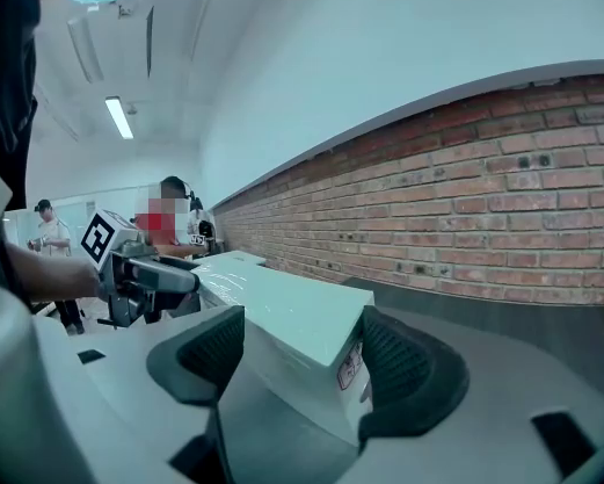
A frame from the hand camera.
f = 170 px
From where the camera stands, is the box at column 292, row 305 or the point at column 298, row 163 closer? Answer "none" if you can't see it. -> The box at column 292, row 305.
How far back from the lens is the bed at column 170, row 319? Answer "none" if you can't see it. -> none
